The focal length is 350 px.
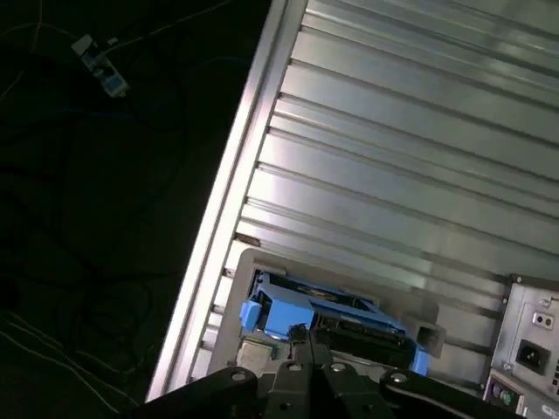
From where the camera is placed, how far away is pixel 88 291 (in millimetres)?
1175

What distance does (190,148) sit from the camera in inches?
47.27

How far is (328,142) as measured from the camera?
0.376 meters

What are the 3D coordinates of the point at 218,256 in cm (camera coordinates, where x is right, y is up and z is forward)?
(-6.4, -4.5, 36.6)

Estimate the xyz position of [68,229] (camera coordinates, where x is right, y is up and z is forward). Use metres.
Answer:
(-0.722, -0.053, 1.173)

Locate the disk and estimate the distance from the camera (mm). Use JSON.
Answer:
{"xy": [349, 327], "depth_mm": 213}

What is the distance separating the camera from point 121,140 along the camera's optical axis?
3.902 feet

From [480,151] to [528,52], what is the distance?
5.03 inches

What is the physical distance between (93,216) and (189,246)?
0.348 meters

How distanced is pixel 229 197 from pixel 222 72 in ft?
3.224

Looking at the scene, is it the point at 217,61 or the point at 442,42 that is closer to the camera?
the point at 442,42

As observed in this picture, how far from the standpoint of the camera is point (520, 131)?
1.253 ft

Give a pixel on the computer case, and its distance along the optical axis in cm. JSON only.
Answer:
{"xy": [527, 349], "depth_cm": 33.5}

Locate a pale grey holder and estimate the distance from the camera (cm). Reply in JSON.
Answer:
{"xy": [241, 271], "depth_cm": 35.9}

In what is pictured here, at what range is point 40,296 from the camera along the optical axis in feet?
3.840

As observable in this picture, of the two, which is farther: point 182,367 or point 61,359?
point 61,359

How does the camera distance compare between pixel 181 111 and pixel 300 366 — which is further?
pixel 181 111

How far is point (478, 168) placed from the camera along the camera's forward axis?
0.379m

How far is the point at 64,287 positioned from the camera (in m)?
1.173

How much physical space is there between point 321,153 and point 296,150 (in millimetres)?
28
